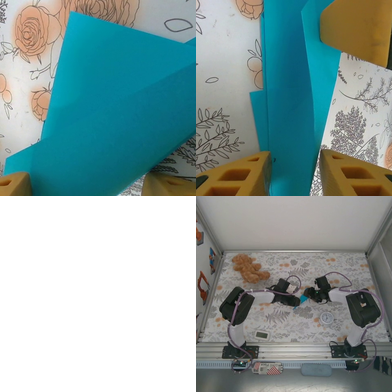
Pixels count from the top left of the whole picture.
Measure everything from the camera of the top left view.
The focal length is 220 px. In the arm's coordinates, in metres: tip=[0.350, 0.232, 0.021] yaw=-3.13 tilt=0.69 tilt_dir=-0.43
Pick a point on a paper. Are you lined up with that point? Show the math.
Paper: pixel (132, 125)
Where the gripper would land if it went straight down: (89, 182)
Error right in the picture ≈ 0.018 m
Error up in the picture ≈ 0.028 m
Picture right, in the arm's axes = (cos(yaw), sin(yaw)) = (cos(-3.13), sin(-3.13)) = (-1.000, -0.012)
Picture up, in the arm's axes = (-sin(yaw), cos(yaw)) = (0.012, -1.000)
Move = error right · picture right + error up · picture up = 0.018 · (-1.000, -0.012) + 0.028 · (0.012, -1.000) = (-0.018, -0.028) m
Target = tip + move = (0.350, 0.232) + (-0.018, -0.028) = (0.332, 0.204) m
Distance to move = √((-0.018)² + (-0.028)²) = 0.033 m
Lined up (within 0.02 m)? 0.033 ≥ 0.02, so no
